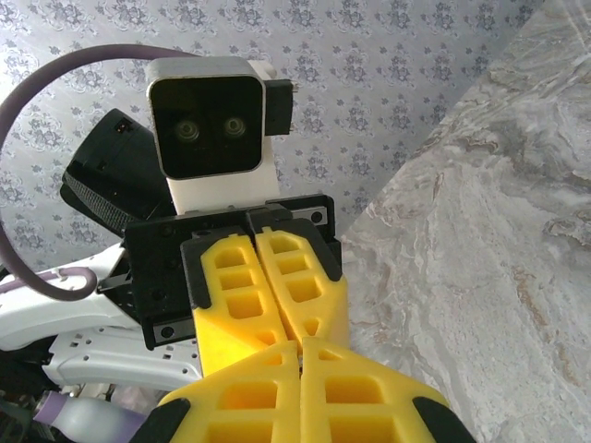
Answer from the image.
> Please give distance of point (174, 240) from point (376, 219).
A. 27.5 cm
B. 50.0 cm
B
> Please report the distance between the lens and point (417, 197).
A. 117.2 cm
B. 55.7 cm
B
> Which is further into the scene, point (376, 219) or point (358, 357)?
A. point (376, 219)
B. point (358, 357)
A
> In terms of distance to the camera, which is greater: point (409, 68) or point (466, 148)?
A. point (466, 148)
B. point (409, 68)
B
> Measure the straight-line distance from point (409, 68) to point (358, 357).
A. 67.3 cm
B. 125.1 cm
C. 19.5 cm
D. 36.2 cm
A
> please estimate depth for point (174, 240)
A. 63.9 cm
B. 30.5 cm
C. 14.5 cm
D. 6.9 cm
C
